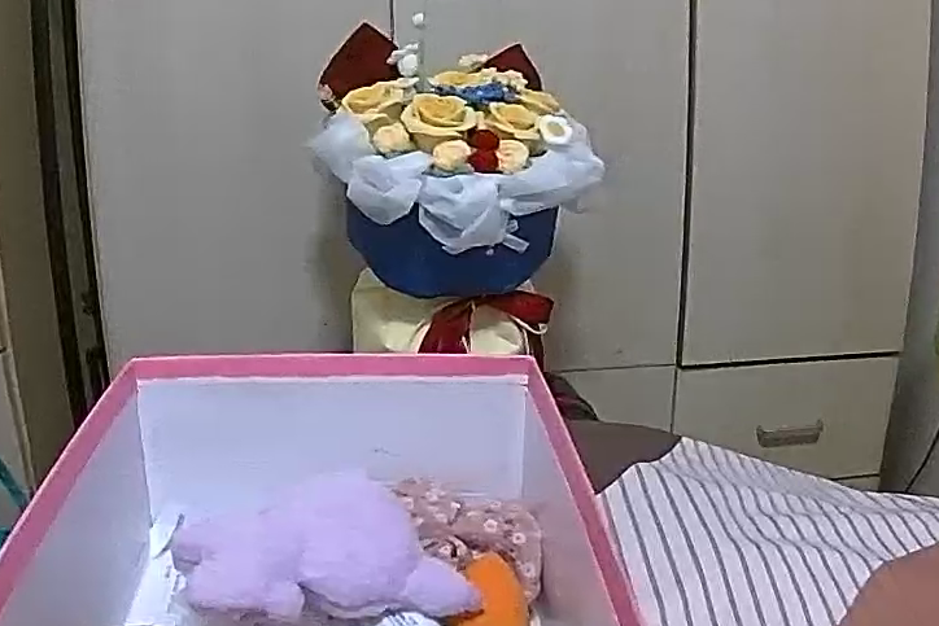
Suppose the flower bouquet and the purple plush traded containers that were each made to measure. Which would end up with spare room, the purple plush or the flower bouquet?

the purple plush

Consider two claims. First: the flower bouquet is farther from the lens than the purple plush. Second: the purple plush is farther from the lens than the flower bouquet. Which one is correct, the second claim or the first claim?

the first claim

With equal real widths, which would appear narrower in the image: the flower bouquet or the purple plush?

the flower bouquet

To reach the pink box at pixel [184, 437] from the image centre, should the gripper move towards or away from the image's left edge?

towards

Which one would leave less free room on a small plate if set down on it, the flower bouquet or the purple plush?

the flower bouquet

